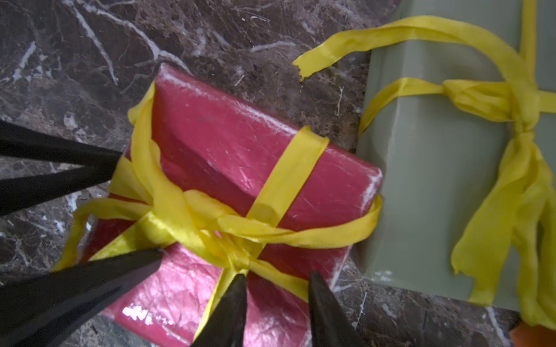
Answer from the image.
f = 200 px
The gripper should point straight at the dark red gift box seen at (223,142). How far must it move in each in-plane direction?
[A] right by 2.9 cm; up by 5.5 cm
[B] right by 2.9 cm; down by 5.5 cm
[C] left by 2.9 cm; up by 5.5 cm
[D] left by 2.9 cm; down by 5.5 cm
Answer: [C] left by 2.9 cm; up by 5.5 cm
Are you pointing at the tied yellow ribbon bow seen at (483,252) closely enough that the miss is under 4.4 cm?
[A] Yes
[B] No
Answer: [B] No
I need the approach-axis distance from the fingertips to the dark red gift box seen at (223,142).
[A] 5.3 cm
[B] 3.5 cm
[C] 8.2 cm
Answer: [B] 3.5 cm
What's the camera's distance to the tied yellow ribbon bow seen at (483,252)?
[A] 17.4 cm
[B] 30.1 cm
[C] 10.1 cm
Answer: [C] 10.1 cm
